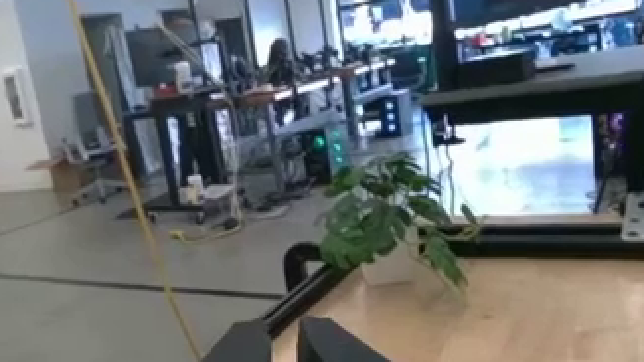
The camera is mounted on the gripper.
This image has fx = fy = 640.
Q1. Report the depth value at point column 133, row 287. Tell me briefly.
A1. 3.22 m from the camera.

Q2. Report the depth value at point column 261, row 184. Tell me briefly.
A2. 4.52 m from the camera.

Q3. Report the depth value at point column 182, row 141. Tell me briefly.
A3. 4.34 m from the camera.

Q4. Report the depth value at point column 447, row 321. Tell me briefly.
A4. 0.61 m from the camera.

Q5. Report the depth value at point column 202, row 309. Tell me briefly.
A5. 2.82 m from the camera.

